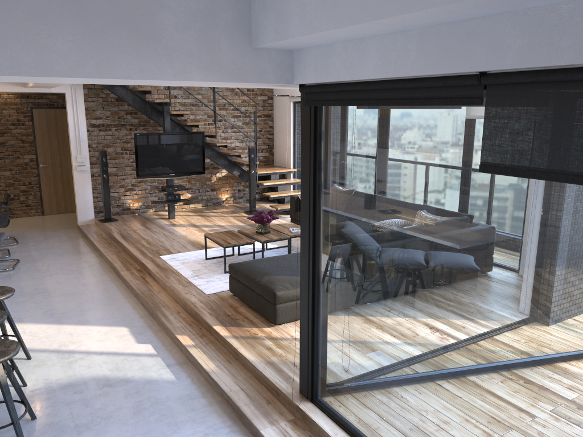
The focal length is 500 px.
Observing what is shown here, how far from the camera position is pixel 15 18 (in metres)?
2.12

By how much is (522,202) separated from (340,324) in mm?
1437

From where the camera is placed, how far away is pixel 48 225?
934 centimetres

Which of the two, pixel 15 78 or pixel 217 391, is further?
pixel 217 391

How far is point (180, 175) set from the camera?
8681mm

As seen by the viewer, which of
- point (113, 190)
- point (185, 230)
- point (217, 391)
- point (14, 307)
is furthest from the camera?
point (113, 190)

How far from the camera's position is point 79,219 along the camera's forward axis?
8.86 metres

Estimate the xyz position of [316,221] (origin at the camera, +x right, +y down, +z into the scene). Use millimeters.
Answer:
(152, -28, 3098)

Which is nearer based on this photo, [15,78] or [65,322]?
[15,78]

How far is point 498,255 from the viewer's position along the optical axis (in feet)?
6.65

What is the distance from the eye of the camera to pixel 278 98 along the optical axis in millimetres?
10211

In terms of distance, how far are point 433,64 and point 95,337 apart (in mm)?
4059

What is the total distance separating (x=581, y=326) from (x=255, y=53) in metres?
2.00

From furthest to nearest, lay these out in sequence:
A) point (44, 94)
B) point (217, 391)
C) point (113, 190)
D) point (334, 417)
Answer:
point (44, 94) → point (113, 190) → point (217, 391) → point (334, 417)

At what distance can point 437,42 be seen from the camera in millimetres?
1952

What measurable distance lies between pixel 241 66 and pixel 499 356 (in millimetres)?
1883

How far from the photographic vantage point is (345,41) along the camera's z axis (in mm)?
2422

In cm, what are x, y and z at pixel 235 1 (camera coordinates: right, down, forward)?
(-29, -116, 260)

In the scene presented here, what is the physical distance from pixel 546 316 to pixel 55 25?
2342 mm

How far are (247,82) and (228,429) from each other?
227 centimetres

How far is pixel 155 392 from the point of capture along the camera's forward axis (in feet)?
12.7

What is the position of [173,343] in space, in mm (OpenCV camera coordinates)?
(-1091, 1083, 4663)
